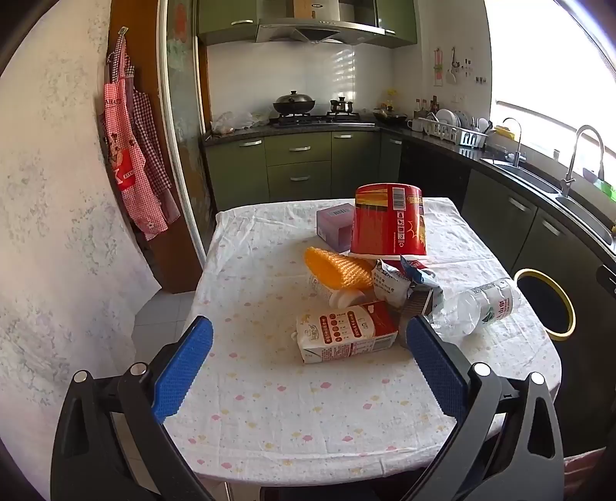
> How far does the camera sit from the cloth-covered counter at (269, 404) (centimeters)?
about 22.2 cm
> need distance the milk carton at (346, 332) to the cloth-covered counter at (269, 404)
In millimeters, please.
about 121 mm
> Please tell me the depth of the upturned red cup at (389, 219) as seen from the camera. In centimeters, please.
about 30.5 cm
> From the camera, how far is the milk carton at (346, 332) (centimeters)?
about 26.0 cm
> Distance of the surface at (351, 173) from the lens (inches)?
about 66.5 in
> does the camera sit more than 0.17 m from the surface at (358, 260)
yep
